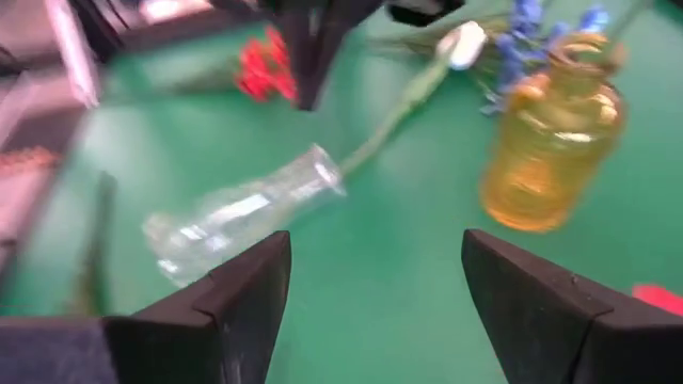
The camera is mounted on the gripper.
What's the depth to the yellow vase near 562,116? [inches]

Around 7.1 in

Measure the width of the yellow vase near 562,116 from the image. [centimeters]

Around 6.1 cm

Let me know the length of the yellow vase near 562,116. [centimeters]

Around 12.3 cm

